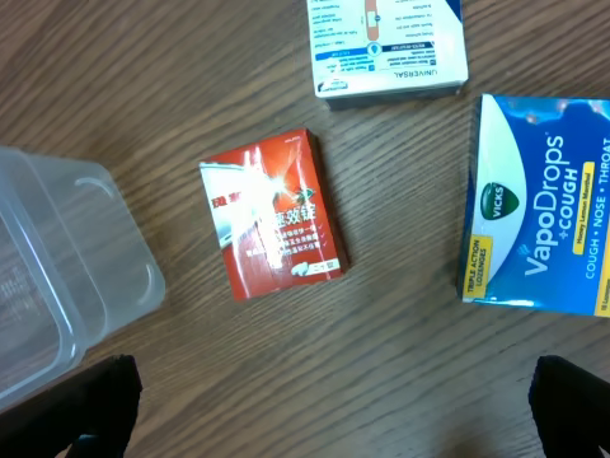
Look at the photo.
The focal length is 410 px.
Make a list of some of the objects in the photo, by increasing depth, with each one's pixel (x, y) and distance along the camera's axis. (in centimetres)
white bandage box: [365, 52], 21.5 cm
red medicine box: [271, 219], 23.8 cm

